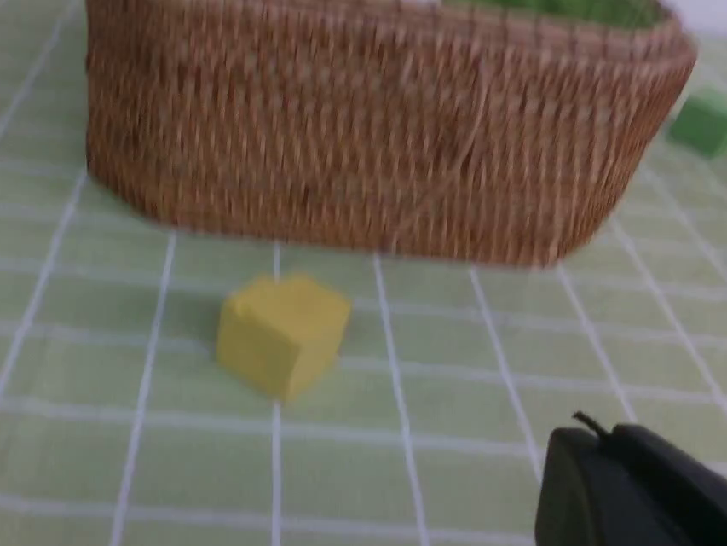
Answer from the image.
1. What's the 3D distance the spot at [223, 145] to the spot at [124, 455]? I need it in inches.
5.4 in.
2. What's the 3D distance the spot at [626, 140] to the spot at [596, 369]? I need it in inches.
4.0 in.
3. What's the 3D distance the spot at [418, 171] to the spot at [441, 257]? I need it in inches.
2.1 in.
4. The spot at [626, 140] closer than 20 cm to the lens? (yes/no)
No.
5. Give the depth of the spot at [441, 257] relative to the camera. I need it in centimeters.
36.8 cm.
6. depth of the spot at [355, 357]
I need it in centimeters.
31.6 cm.
